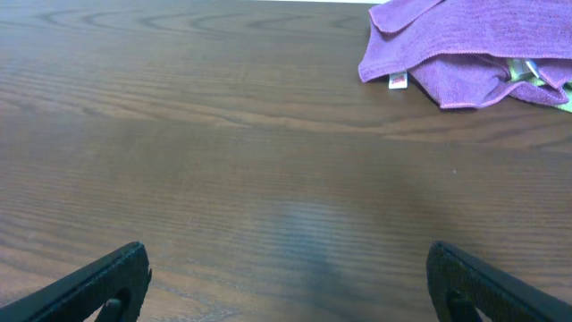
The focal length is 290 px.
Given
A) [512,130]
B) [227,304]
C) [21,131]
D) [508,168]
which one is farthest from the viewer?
[21,131]

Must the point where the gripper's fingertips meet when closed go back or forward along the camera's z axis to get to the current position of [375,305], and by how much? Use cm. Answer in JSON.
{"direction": "forward", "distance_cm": 9.8}

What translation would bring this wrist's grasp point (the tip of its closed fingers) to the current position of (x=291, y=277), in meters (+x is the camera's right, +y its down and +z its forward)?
(0.006, 0.050, 0.112)

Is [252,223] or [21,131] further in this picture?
[21,131]

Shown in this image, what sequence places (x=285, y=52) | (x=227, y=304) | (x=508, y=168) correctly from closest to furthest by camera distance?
(x=227, y=304), (x=508, y=168), (x=285, y=52)

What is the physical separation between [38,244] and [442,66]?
1.361 ft

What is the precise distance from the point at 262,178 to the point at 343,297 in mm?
120

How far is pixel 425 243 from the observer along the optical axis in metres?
0.219

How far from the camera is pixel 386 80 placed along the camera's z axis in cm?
35.7

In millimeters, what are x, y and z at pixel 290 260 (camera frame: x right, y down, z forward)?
(5, 75, 215)

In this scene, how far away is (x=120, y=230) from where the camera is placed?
23.7 cm

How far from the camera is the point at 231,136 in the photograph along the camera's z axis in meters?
0.304

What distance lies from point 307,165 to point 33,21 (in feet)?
1.901

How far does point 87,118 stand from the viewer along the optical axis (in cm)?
33.2

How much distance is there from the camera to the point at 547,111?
0.311m

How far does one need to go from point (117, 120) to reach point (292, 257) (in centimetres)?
25.4

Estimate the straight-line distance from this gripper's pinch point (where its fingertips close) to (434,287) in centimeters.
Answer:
4.8

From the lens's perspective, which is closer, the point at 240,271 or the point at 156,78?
the point at 240,271

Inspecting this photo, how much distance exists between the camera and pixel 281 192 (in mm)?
256

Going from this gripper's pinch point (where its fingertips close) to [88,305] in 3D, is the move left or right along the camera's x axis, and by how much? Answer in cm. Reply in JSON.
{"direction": "left", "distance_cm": 4.7}

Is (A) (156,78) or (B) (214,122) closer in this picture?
(B) (214,122)

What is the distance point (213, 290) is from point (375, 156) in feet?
0.600

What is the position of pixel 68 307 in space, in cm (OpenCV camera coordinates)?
(-4.8, 3.3, 6.4)

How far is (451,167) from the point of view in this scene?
0.266m

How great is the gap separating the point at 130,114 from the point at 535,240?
0.404 metres

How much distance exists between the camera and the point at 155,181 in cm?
26.9

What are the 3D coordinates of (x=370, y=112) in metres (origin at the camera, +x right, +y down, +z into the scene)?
(0.096, -0.052, 0.320)
